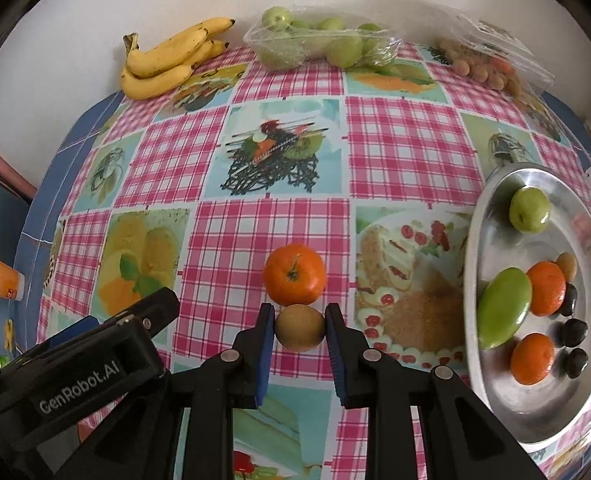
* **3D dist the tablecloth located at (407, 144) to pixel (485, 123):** 12.1 cm
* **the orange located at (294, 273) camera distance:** 12.9 cm
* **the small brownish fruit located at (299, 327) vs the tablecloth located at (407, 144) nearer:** The small brownish fruit
